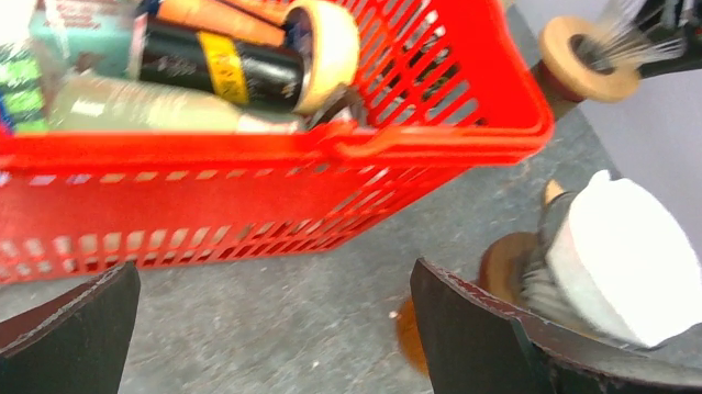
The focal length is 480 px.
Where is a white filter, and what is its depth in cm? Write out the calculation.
Position in the image: (621, 258)
Opposite edges: (571, 204), (684, 330)
Apparent span = sqrt((684 - 571)^2 + (330 - 204)^2) = 169 px
Actual span ≈ 9.4 cm
Distance from the camera = focal length * actual span / apparent span = 480 * 9.4 / 169 = 26.7 cm
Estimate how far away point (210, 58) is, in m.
0.382
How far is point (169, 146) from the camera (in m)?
0.196
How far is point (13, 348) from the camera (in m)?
0.081
